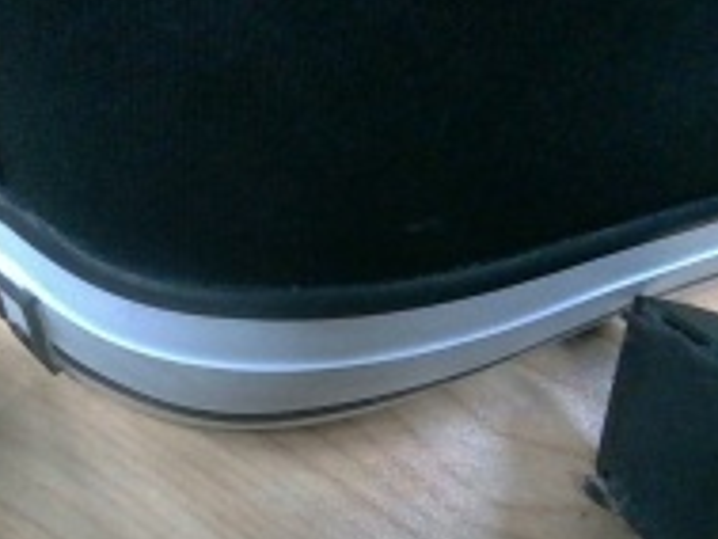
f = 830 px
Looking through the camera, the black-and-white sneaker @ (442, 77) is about 7 cm away.
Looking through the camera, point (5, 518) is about 9 cm away.
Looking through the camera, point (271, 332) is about 8 cm away.
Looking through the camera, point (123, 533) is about 9 cm away.
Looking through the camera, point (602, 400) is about 11 cm away.
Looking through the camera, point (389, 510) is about 10 cm away.
